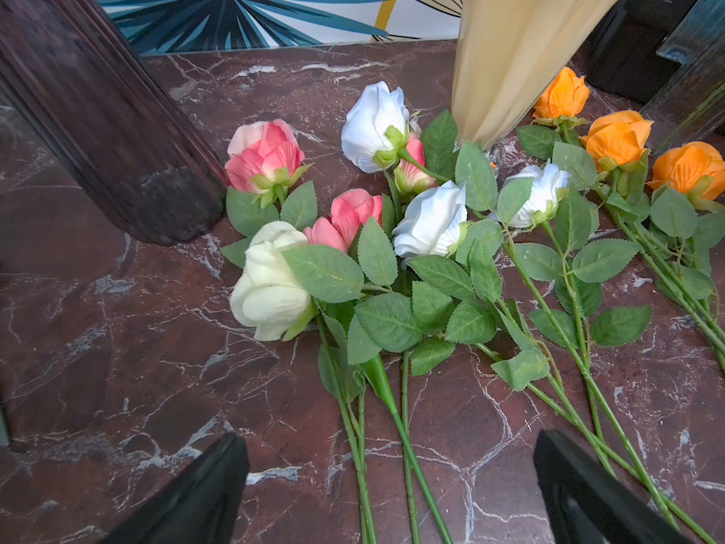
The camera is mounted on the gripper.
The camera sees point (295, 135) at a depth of 0.368 metres.
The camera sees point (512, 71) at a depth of 0.220 metres.
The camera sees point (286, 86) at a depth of 0.398 metres.
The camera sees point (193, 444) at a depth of 0.244 metres.
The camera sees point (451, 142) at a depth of 0.283 metres.
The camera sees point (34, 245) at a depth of 0.303 metres.
